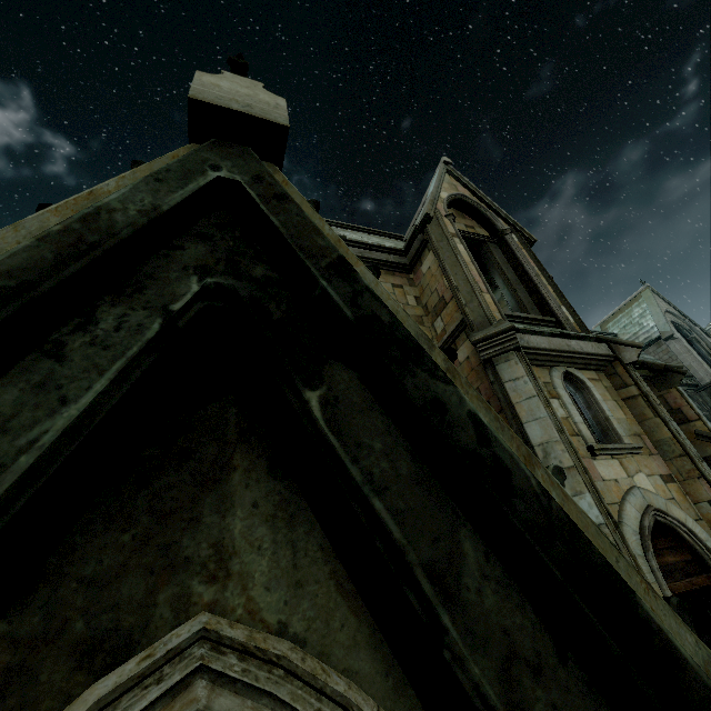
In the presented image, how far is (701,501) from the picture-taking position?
7.26 meters

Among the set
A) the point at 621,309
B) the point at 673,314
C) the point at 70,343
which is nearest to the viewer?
the point at 70,343

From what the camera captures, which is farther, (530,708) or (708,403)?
(708,403)

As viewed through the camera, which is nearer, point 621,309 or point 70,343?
point 70,343

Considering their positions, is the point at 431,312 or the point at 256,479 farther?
the point at 431,312

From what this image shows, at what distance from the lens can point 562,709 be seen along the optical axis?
85 centimetres

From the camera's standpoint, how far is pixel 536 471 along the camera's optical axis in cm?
115

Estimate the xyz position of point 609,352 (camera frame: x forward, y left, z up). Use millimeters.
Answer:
(9273, -6622, 72)

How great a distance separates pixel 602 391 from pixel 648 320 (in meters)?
25.8

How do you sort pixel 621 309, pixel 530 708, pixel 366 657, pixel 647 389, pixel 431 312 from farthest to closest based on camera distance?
pixel 621 309 > pixel 431 312 > pixel 647 389 > pixel 366 657 > pixel 530 708

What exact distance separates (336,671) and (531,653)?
21.5 inches

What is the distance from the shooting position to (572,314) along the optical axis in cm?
1027

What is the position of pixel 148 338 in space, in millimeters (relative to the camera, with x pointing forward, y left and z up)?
(1062, 619, 51)

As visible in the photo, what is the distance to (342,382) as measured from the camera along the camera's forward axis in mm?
1226

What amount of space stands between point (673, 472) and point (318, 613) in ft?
31.9

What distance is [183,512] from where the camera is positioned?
1154 millimetres

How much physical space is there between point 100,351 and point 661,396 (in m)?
13.0

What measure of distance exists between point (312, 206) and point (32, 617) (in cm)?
185

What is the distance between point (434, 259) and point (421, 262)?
804 millimetres

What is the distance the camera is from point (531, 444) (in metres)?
6.68

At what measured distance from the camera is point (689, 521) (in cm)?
689

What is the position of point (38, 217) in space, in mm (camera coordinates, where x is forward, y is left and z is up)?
(1122, 1001, 437)

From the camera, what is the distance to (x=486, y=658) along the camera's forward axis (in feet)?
2.82
